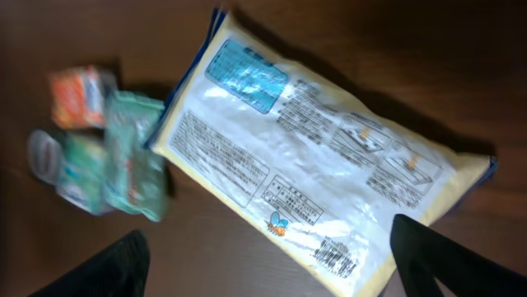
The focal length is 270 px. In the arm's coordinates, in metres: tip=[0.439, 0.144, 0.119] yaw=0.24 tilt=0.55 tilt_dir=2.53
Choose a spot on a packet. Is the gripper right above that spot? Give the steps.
Packet: pixel (314, 166)
Going straight down, the gripper lands at: (313, 197)
Gap right in the image: about 0.001 m
Gap up in the image: about 0.020 m
Image right, in the arm's axes = (cos(yaw), sin(yaw)) = (cos(0.24), sin(0.24)) = (0.971, 0.238)
Image up, in the arm's axes = (-sin(yaw), cos(yaw)) = (-0.238, 0.971)
Move = gap right * image right + gap up * image up = 0.001 * (0.971, 0.238) + 0.020 * (-0.238, 0.971) = (-0.004, 0.020) m
Target = tip + move = (0.439, 0.144) + (-0.004, 0.020) = (0.435, 0.164) m
Length of the move = sqrt((-0.004)^2 + 0.020^2) = 0.02040 m
Lined up (within 0.02 m)? 0.02040 >= 0.02, so no
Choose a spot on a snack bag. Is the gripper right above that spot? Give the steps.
Snack bag: pixel (81, 85)
Going straight down, the gripper lands at: (313, 197)
Gap right in the image: about -0.233 m
Gap up in the image: about 0.092 m
Image right, in the arm's axes = (cos(yaw), sin(yaw)) = (cos(0.24), sin(0.24)) = (0.971, 0.238)
Image up, in the arm's axes = (-sin(yaw), cos(yaw)) = (-0.238, 0.971)
Move = gap right * image right + gap up * image up = -0.233 * (0.971, 0.238) + 0.092 * (-0.238, 0.971) = (-0.248, 0.034) m
Target = tip + move = (0.439, 0.144) + (-0.248, 0.034) = (0.191, 0.178) m
Length of the move = sqrt((-0.248)^2 + 0.034^2) = 0.250 m
Lined up (within 0.02 m)? 0.250 >= 0.02, so no
